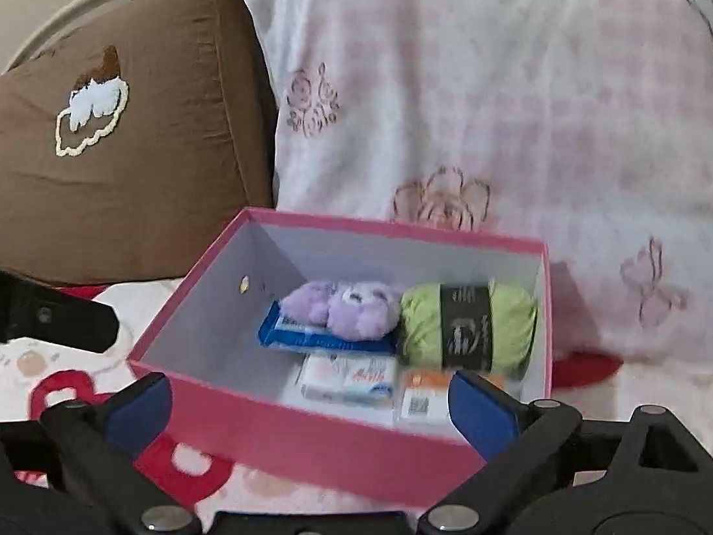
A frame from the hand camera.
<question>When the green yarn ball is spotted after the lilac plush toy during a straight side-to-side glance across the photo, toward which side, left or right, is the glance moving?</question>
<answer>right</answer>
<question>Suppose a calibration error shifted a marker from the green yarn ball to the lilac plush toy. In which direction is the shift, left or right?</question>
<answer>left</answer>
